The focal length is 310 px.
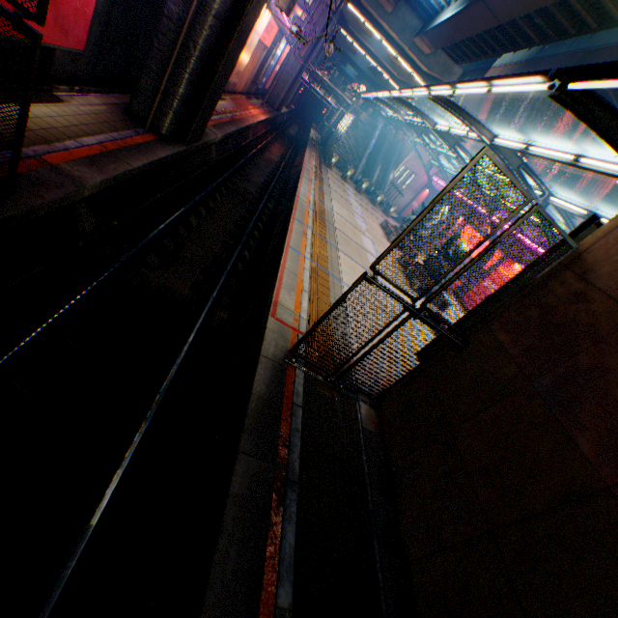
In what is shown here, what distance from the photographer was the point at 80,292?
553 centimetres

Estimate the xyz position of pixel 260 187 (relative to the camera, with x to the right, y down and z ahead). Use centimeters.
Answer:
(-271, -672, 1714)

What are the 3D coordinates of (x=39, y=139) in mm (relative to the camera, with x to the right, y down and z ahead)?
(-5507, -3458, 6305)

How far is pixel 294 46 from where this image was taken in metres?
29.2

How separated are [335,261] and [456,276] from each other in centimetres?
756

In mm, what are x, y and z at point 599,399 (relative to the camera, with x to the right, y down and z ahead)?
(3633, 1131, 3869)

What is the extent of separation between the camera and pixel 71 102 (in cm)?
815

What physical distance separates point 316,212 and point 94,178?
10.9 metres

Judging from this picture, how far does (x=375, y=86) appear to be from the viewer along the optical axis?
64938 millimetres

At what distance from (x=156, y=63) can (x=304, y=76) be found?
38.1m

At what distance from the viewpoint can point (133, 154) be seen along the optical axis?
8320 mm

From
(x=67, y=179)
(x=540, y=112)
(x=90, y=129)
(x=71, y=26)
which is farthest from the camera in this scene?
(x=540, y=112)

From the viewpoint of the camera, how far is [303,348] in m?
6.46

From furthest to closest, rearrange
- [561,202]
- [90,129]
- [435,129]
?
1. [435,129]
2. [561,202]
3. [90,129]

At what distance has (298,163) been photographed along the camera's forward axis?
86.9ft

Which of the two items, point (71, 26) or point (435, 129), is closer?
point (71, 26)

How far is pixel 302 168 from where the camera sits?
22391mm

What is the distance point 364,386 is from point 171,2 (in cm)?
1137

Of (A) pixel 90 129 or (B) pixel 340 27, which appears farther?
(B) pixel 340 27

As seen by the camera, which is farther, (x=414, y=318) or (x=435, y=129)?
(x=435, y=129)

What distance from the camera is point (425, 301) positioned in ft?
18.7

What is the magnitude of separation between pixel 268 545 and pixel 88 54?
40.1 ft

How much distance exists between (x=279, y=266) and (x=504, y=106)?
37050 mm
